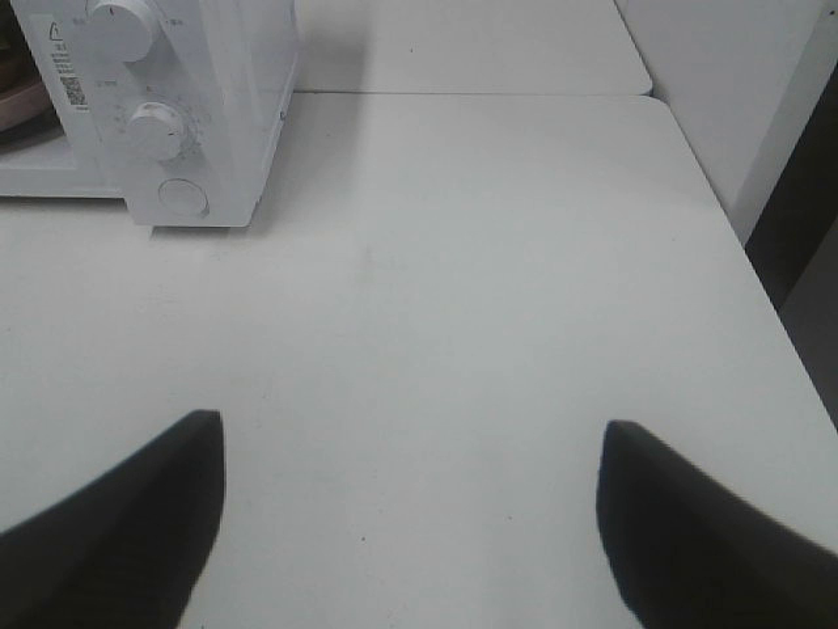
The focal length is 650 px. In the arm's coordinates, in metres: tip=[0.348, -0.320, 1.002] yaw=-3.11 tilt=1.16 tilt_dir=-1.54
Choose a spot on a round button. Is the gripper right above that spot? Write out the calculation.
Round button: at (126, 25)
Spot straight below the gripper: below the image
Gap right in the image ≈ -0.167 m
Gap up in the image ≈ 0.327 m
Image right, in the arm's axes = (cos(yaw), sin(yaw)) = (cos(-3.11), sin(-3.11)) = (-1.000, -0.032)
Image up, in the arm's axes = (-sin(yaw), cos(yaw)) = (0.032, -1.000)
Move = gap right * image right + gap up * image up = -0.167 * (-1.000, -0.032) + 0.327 * (0.032, -1.000) = (0.177, -0.322) m
Target = tip + move = (0.348, -0.320) + (0.177, -0.322) = (0.525, -0.642) m
Length of the move = sqrt(0.177^2 + (-0.322)^2) = 0.367 m
Lined up (within 0.02 m)? 0.367 >= 0.02, so no
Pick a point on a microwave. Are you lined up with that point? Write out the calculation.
Microwave: at (149, 104)
Spot straight below the gripper: below the image
Gap right in the image ≈ -0.172 m
Gap up in the image ≈ 0.342 m
Image right, in the arm's axes = (cos(yaw), sin(yaw)) = (cos(-3.11), sin(-3.11)) = (-1.000, -0.032)
Image up, in the arm's axes = (-sin(yaw), cos(yaw)) = (0.032, -1.000)
Move = gap right * image right + gap up * image up = -0.172 * (-1.000, -0.032) + 0.342 * (0.032, -1.000) = (0.183, -0.336) m
Target = tip + move = (0.348, -0.320) + (0.183, -0.336) = (0.531, -0.656) m
Length of the move = sqrt(0.183^2 + (-0.336)^2) = 0.383 m
Lined up (within 0.02 m)? 0.383 >= 0.02, so no
